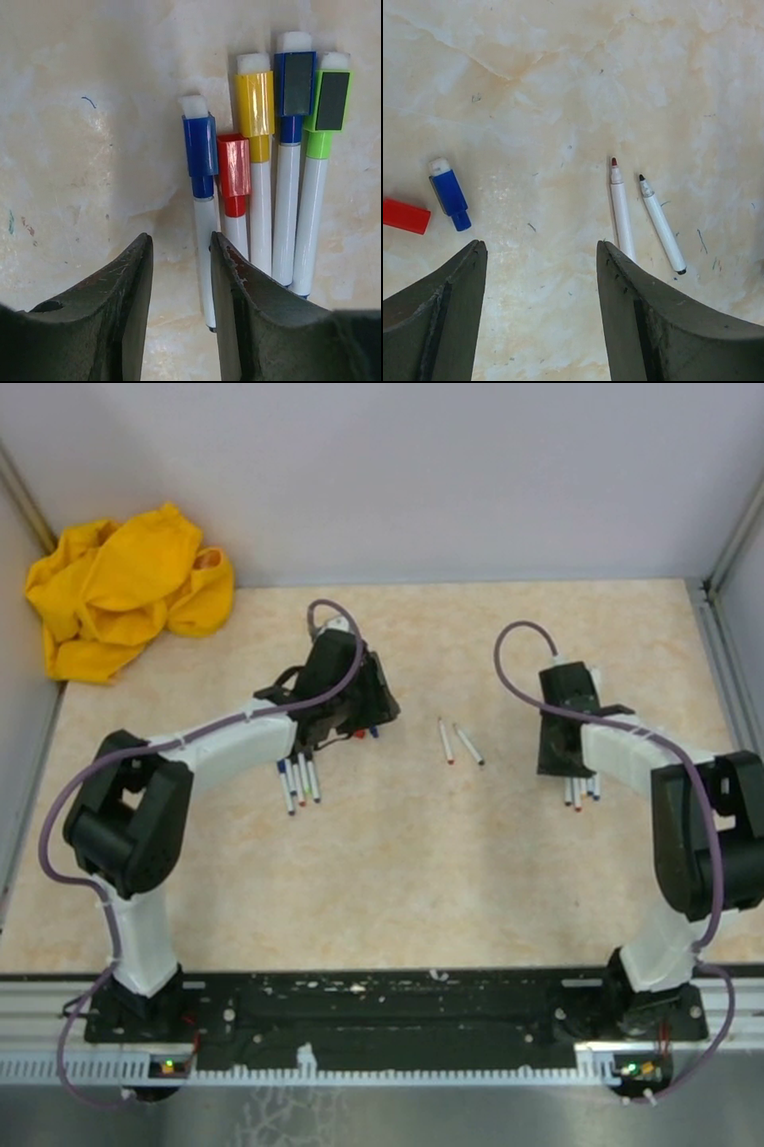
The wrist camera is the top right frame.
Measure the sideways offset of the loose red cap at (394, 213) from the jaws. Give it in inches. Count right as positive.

-2.9

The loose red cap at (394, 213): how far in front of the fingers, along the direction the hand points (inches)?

1.3

